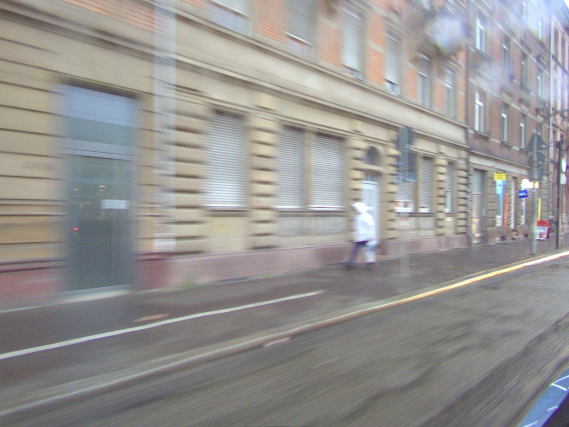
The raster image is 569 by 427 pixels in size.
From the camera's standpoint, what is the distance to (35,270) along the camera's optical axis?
5.08 m

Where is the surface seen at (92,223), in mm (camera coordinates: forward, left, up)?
(5888, 3223, -163)

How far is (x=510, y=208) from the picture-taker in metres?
18.4

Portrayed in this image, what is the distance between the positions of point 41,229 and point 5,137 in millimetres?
1315

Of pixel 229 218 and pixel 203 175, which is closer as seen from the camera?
pixel 203 175

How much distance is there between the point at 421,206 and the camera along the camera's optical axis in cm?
1291

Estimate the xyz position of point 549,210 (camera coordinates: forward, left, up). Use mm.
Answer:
(23221, -17224, 226)

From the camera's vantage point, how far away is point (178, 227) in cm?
652

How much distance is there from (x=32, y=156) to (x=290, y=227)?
5.28 m

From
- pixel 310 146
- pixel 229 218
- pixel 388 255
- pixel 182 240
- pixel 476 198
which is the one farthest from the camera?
pixel 476 198

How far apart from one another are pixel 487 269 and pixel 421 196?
13.6 feet

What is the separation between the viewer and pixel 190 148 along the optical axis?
21.8 ft

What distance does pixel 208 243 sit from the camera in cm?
701

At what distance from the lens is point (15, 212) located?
16.3 feet

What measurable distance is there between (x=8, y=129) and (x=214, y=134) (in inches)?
136

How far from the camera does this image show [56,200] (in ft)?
17.5

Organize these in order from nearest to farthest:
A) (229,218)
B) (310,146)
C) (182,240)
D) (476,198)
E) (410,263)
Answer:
(182,240), (229,218), (310,146), (410,263), (476,198)

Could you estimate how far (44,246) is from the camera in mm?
5185

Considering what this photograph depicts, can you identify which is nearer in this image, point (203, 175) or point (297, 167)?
point (203, 175)

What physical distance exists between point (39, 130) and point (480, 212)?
670 inches

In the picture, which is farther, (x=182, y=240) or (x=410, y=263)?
(x=410, y=263)

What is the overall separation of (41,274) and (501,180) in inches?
794

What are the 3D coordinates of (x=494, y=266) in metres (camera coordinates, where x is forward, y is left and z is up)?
(9.66, -5.68, -1.38)
